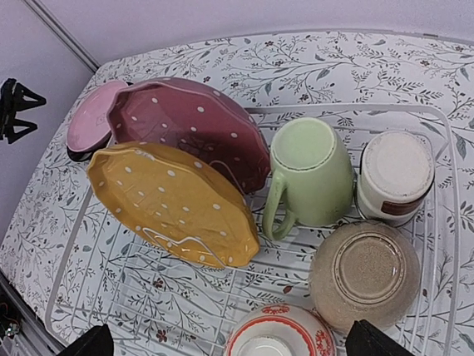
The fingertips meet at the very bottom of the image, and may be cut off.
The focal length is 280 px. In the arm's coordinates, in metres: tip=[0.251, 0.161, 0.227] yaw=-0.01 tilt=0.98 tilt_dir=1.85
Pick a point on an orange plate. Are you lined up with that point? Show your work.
Orange plate: pixel (171, 205)
Where the gripper would land if it went straight down: (299, 334)
Error right in the picture ~ -0.104 m
Error up in the picture ~ 0.126 m
Picture right, in the arm's axes = (cos(yaw), sin(yaw)) = (cos(-0.01), sin(-0.01)) = (1.000, -0.010)
Picture up, in the arm's axes = (-sin(yaw), cos(yaw)) = (0.010, 1.000)
Move = error right * picture right + error up * picture up = -0.104 * (1.000, -0.010) + 0.126 * (0.010, 1.000) = (-0.103, 0.127) m
New position = tip + move = (0.251, 0.161) + (-0.103, 0.127) = (0.148, 0.288) m
Distance to move = sqrt((-0.103)**2 + 0.127**2) = 0.164 m
Lined up (within 0.02 m)? 0.164 >= 0.02, so no
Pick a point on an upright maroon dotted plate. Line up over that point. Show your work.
Upright maroon dotted plate: pixel (182, 126)
Where the gripper would land if it went straight down: (299, 334)
Error right in the picture ~ -0.087 m
Error up in the picture ~ 0.207 m
Picture right, in the arm's axes = (cos(yaw), sin(yaw)) = (cos(-0.01), sin(-0.01)) = (1.000, -0.010)
Picture up, in the arm's axes = (-sin(yaw), cos(yaw)) = (0.010, 1.000)
Move = error right * picture right + error up * picture up = -0.087 * (1.000, -0.010) + 0.207 * (0.010, 1.000) = (-0.085, 0.208) m
New position = tip + move = (0.251, 0.161) + (-0.085, 0.208) = (0.166, 0.369) m
Distance to move = sqrt((-0.085)**2 + 0.208**2) = 0.225 m
Lined up to begin with (within 0.02 m)? 0.225 >= 0.02, so no
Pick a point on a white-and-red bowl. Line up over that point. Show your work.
White-and-red bowl: pixel (278, 353)
Where the gripper would land if it went straight down: (299, 334)
Error right in the picture ~ -0.015 m
Error up in the picture ~ -0.015 m
Picture right, in the arm's axes = (cos(yaw), sin(yaw)) = (cos(-0.01), sin(-0.01)) = (1.000, -0.010)
Picture up, in the arm's axes = (-sin(yaw), cos(yaw)) = (0.010, 1.000)
Move = error right * picture right + error up * picture up = -0.015 * (1.000, -0.010) + (-0.015) * (0.010, 1.000) = (-0.015, -0.015) m
New position = tip + move = (0.251, 0.161) + (-0.015, -0.015) = (0.236, 0.146) m
Distance to move = sqrt((-0.015)**2 + (-0.015)**2) = 0.021 m
Lined up to begin with (within 0.02 m)? 0.021 >= 0.02, so no
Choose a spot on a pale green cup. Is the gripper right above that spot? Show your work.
Pale green cup: pixel (312, 174)
Where the gripper would land if it went straight down: (299, 334)
Error right in the picture ~ 0.032 m
Error up in the picture ~ 0.118 m
Picture right, in the arm's axes = (cos(yaw), sin(yaw)) = (cos(-0.01), sin(-0.01)) = (1.000, -0.010)
Picture up, in the arm's axes = (-sin(yaw), cos(yaw)) = (0.010, 1.000)
Move = error right * picture right + error up * picture up = 0.032 * (1.000, -0.010) + 0.118 * (0.010, 1.000) = (0.033, 0.118) m
New position = tip + move = (0.251, 0.161) + (0.033, 0.118) = (0.284, 0.279) m
Distance to move = sqrt(0.033**2 + 0.118**2) = 0.123 m
Lined up (within 0.02 m)? 0.123 >= 0.02, so no
